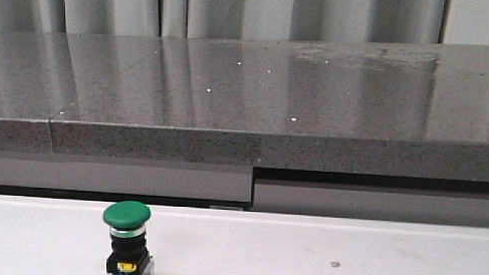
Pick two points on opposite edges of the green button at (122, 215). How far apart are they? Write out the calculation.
Real size ≈ 3.6 cm
Endpoints: (103, 215), (150, 215)
Apparent size = 150 − 103 = 47 px
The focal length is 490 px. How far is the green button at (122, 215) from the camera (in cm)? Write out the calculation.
Depth = focal length × real size ÷ apparent size = 490 × 3.6 ÷ 47 = 37.5 cm
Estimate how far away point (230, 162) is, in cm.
53.0
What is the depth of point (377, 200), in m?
0.541
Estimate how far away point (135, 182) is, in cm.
57.5
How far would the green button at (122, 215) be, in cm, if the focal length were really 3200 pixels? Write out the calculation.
Depth = focal length × real size ÷ apparent size = 3200 × 3.6 ÷ 47 = 245.1 cm
